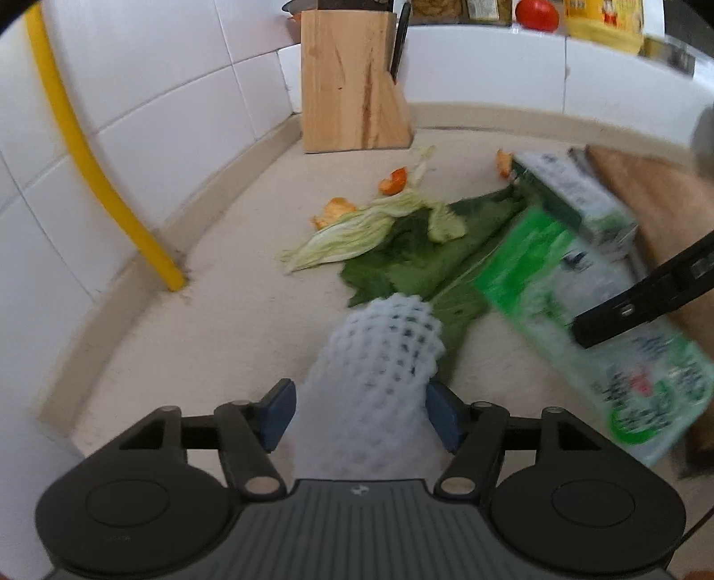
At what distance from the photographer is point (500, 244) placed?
0.778ft

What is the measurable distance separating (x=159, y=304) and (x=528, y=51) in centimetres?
55.4

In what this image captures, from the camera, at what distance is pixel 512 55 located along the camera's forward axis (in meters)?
0.35

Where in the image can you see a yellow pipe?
[89, 156]

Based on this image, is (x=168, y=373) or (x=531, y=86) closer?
(x=168, y=373)

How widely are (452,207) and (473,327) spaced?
0.12 m

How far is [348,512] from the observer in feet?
0.17

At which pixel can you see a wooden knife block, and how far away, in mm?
(352, 80), 356 mm

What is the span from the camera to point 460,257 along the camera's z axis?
0.23 meters

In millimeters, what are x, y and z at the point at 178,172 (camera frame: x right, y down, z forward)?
(-196, -132, 313)

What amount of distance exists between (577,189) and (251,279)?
11.28 inches

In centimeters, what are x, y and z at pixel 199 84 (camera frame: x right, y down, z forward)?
(-18.7, -24.9, 31.1)

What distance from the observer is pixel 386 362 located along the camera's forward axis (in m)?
0.14

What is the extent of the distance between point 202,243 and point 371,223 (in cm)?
19.2

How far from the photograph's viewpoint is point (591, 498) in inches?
1.77

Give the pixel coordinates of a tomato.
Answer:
[535, 13]

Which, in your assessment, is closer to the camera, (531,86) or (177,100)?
(177,100)

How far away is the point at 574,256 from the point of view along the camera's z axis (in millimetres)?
166

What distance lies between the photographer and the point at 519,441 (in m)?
0.08

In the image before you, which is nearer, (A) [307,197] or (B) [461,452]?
(B) [461,452]

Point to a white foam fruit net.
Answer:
(379, 356)
